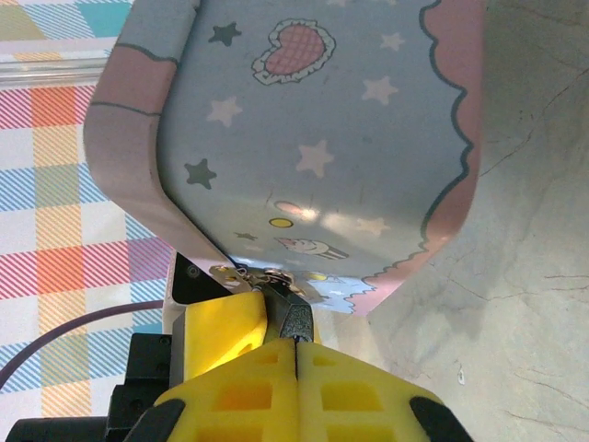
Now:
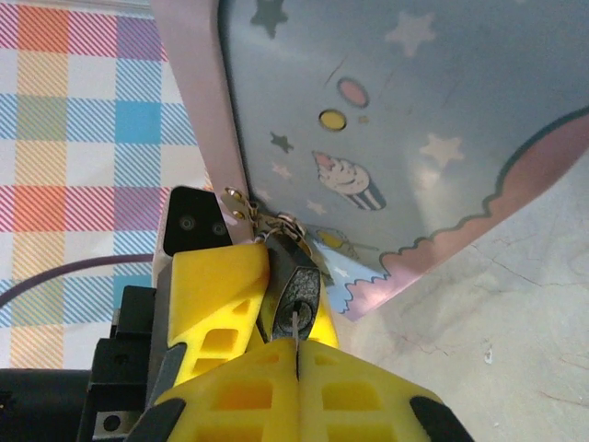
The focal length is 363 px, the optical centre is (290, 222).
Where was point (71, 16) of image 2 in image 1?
[77, 91]
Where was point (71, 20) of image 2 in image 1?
[77, 94]
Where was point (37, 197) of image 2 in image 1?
[57, 259]
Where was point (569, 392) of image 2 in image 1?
[526, 409]
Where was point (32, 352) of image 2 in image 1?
[62, 410]
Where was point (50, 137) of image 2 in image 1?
[65, 202]
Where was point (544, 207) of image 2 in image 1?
[477, 222]
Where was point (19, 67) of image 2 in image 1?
[35, 143]
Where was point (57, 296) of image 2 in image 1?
[82, 352]
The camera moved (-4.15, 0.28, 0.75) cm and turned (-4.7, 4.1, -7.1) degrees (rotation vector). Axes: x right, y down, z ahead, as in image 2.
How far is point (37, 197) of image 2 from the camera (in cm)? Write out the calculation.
Same point in image 1: (57, 259)
Lens distortion: small
Corrected for the turn = (57, 259) rotated by (4.7, -4.1, 7.1) degrees = (18, 198)
Shift in x = 18 - 37 = -19 px
Pixels from centre = 18 - 290 = -272 px
Depth = (focal length * move right - pixels from centre * move ahead) / shift = (363 * (-4.15) - (-272) * 0.75) / (-19) = (-1506.45 - (-204)) / (-19) = -1302.45 / (-19) = 68.5 cm
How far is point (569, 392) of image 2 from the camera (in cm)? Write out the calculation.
Same point in image 1: (526, 409)
Lens distortion: small
Corrected for the turn = (526, 409) rotated by (4.7, -4.1, 7.1) degrees = (462, 390)
Shift in x = 462 - 569 = -107 px
Pixels from centre = 462 - 290 = 172 px
Depth = (focal length * move right - pixels from centre * move ahead) / shift = (363 * (-4.15) - 172 * 0.75) / (-107) = (-1506.45 - 129) / (-107) = -1635.45 / (-107) = 15.3 cm
